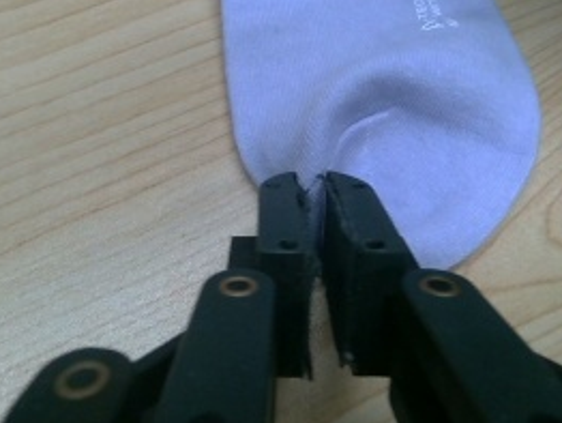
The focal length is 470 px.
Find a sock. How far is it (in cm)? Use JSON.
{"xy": [382, 91], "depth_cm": 11.0}
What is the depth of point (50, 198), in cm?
11.6
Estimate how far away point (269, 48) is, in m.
0.122
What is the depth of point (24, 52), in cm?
13.3
